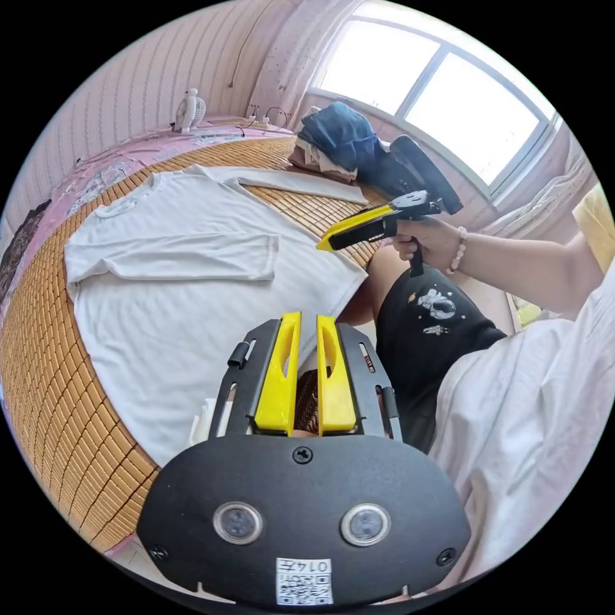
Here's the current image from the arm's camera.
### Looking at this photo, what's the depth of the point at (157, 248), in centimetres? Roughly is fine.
Maybe 24 centimetres.

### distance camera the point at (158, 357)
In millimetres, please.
It's about 181 millimetres away.

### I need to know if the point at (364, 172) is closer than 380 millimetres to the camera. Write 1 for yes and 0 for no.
0

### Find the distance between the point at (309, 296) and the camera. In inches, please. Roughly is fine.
Estimated at 12 inches.

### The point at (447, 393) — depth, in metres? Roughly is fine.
The camera is 0.16 metres from the point at (447, 393).

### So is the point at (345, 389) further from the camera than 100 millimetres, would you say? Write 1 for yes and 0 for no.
0

